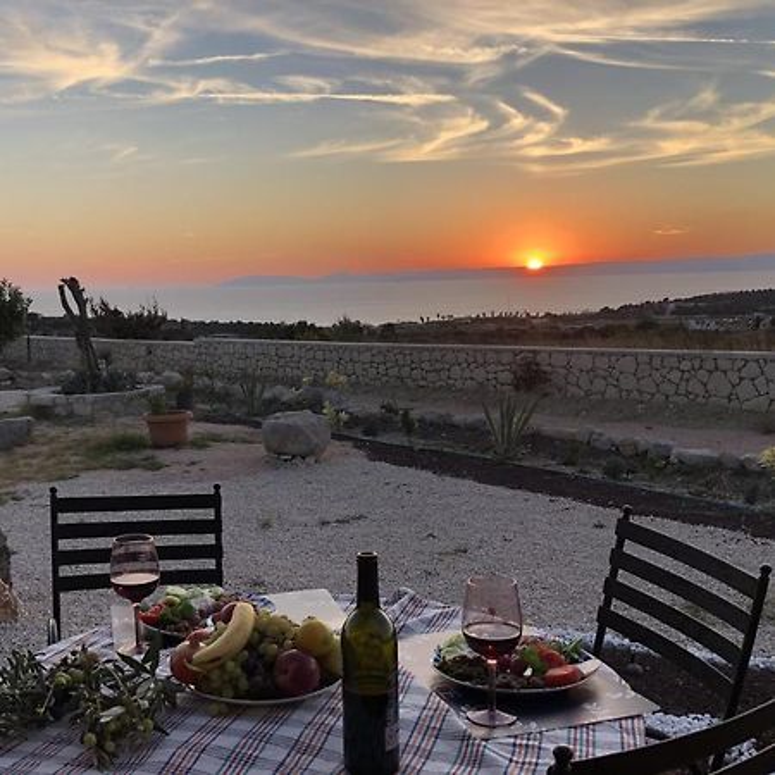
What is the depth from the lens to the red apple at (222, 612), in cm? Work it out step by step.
Edge pixels: (213, 622), (236, 602)
Real size across the view ≈ 6.5 cm
Size in the image = √((236 - 213)² + (622 - 602)²) = 30 px
Focal length ≈ 980 px
Depth = focal length × real size / size in the image = 980 × 6.5 / 30 = 212.3 cm
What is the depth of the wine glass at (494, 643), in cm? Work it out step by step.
Edge pixels: (491, 575), (491, 728)
Real size across the view ≈ 29.2 cm
Size in the image = 728 - 575 = 153 px
Depth = focal length × real size / size in the image = 980 × 29.2 / 153 = 187.0 cm
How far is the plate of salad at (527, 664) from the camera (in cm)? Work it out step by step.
Edge pixels: (433, 664), (599, 666)
Real size across the view ≈ 34.8 cm
Size in the image = √((599 - 433)² + (666 - 664)²) = 166 px
Depth = focal length × real size / size in the image = 980 × 34.8 / 166 = 205.4 cm
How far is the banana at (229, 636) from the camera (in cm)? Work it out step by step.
Edge pixels: (252, 604), (198, 669)
Real size across the view ≈ 15.7 cm
Size in the image = √((252 - 198)² + (669 - 604)²) = 85 px
Depth = focal length × real size / size in the image = 980 × 15.7 / 85 = 181.0 cm
